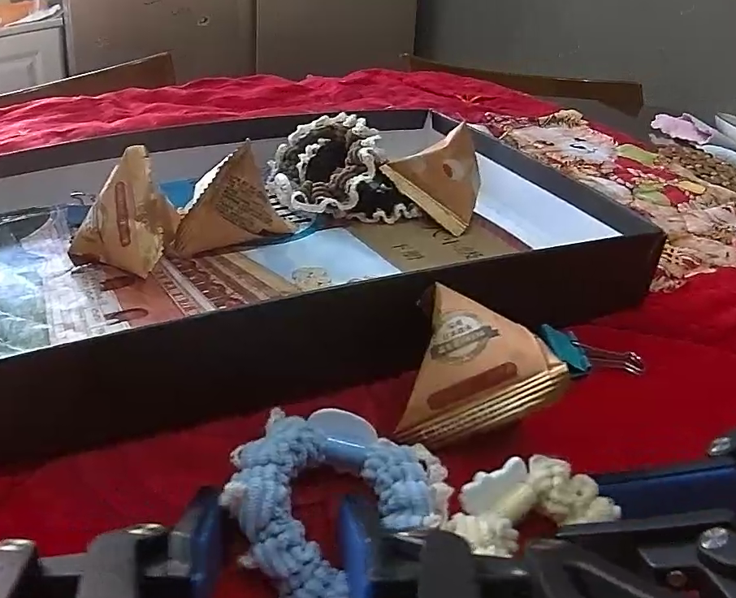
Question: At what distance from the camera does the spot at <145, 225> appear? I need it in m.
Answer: ~0.246 meters

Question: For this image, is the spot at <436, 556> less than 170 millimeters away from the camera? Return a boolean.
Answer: true

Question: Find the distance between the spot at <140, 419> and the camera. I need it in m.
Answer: ~0.177 meters

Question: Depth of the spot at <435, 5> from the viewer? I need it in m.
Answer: ~1.566 meters

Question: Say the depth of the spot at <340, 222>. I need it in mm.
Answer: ~323 millimeters

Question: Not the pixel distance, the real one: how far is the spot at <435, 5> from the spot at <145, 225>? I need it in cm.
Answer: ~157.2 centimeters

